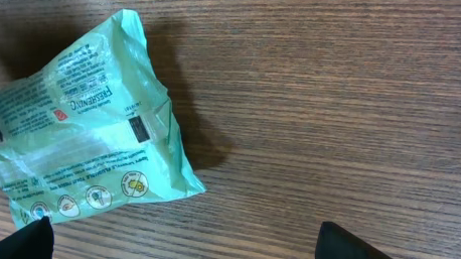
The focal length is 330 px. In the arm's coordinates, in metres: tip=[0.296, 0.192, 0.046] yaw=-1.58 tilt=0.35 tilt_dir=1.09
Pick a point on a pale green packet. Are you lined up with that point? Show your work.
Pale green packet: pixel (88, 157)
Going straight down, the gripper lands at: (224, 162)
Offset right in the picture ≈ -0.056 m
Offset up in the picture ≈ 0.002 m
Picture right, in the arm's axes = (cos(yaw), sin(yaw)) = (cos(-1.58), sin(-1.58)) = (-0.009, -1.000)
Picture up, in the arm's axes = (-sin(yaw), cos(yaw)) = (1.000, -0.009)
Move = offset right × picture right + offset up × picture up = -0.056 × (-0.009, -1.000) + 0.002 × (1.000, -0.009) = (0.003, 0.056) m
Target = tip + move = (0.296, 0.192) + (0.003, 0.056) = (0.299, 0.248) m
Length of the move = √(0.003² + 0.056²) = 0.056 m
Lined up (within 0.02 m)? 0.056 ≥ 0.02, so no
